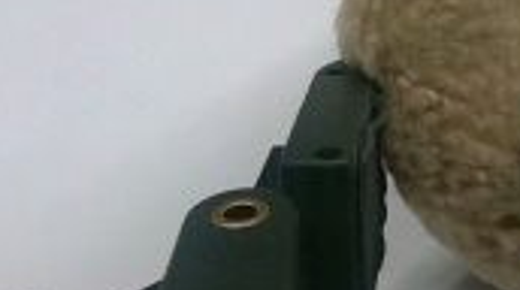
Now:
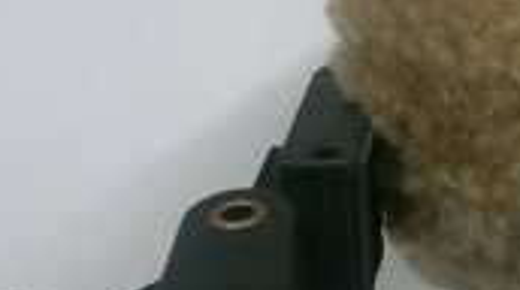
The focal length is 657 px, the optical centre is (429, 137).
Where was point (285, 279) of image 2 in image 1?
on the gripper
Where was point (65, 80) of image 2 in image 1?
hidden
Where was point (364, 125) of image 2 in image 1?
on the gripper
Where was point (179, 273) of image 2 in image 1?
on the gripper
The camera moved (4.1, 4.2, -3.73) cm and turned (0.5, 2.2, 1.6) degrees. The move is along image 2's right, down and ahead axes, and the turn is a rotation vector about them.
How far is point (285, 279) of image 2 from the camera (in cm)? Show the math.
Same point in image 1: it moves with the camera, so can't triangulate
Depth by eye ≈ 6.7 cm
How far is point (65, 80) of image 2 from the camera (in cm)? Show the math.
Same point in image 1: hidden, so can't triangulate
Depth by eye ≈ 17.1 cm
